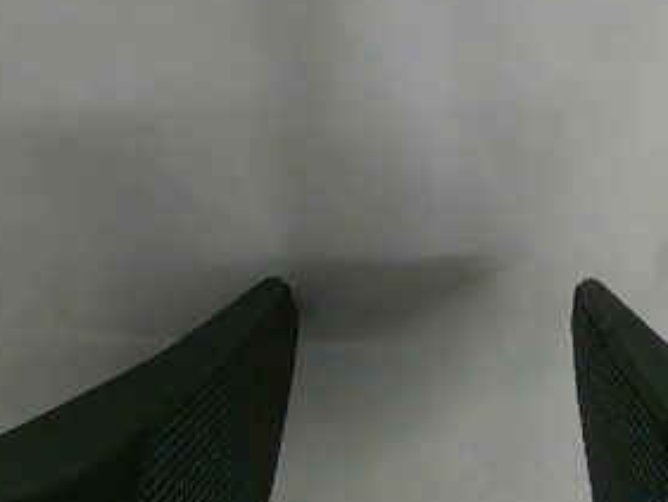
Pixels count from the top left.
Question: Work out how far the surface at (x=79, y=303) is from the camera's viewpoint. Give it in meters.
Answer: Close to 0.149 meters.

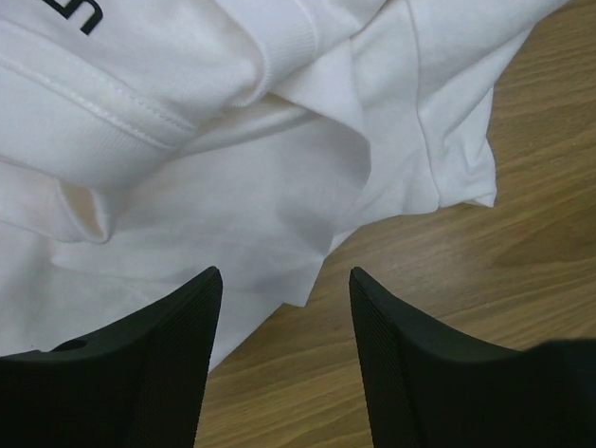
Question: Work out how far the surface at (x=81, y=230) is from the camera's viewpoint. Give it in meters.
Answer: Close to 0.112 meters.

